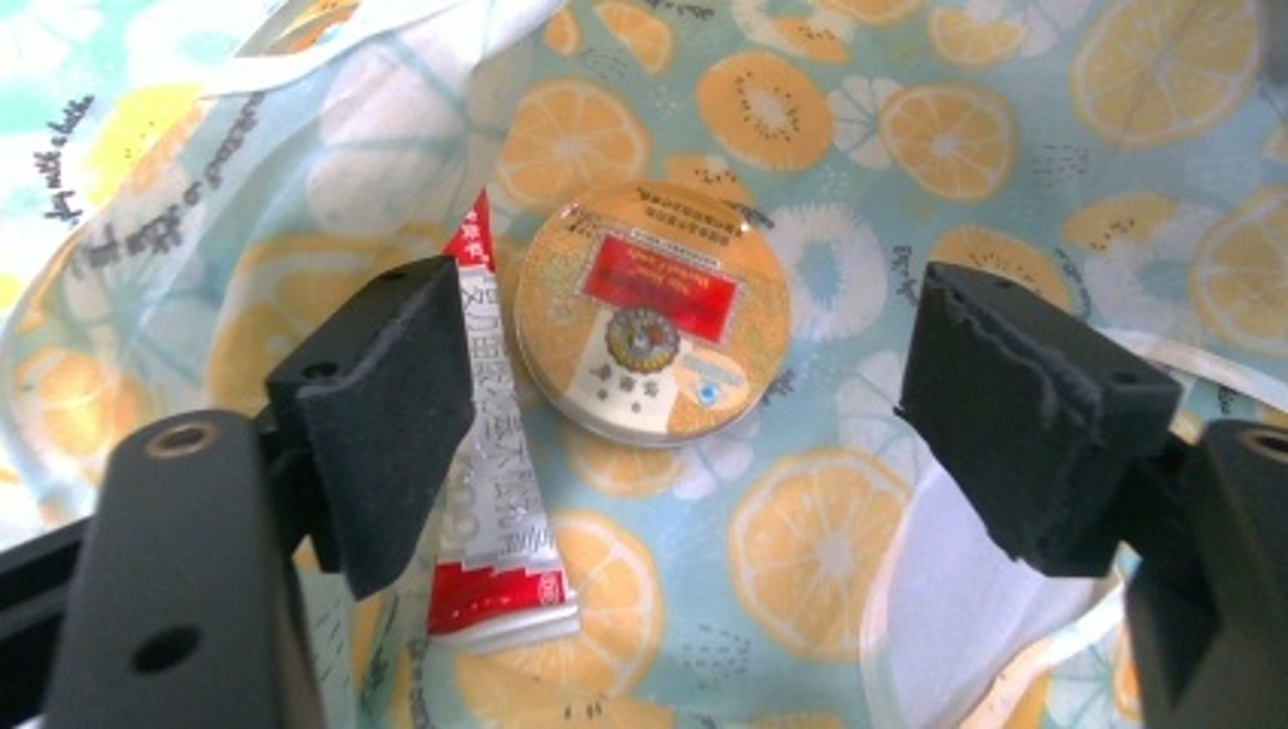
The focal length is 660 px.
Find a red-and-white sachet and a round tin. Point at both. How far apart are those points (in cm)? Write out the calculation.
Red-and-white sachet: at (490, 502), depth ≈ 14.9 cm
Round tin: at (651, 311), depth ≈ 16.6 cm
Offset in the image plane ≈ 5.8 cm
Depth offset = 16.6 - 14.9 = 1.7 cm
Straight-line distance = sqrt(offset in the image plane^2 + depth offset^2) = sqrt(5.8^2 + 1.7^2) = 6.0 cm
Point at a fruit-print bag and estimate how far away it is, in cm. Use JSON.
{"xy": [985, 168], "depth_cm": 22.8}
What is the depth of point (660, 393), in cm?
15.9
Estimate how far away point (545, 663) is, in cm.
15.2
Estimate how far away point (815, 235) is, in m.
0.21
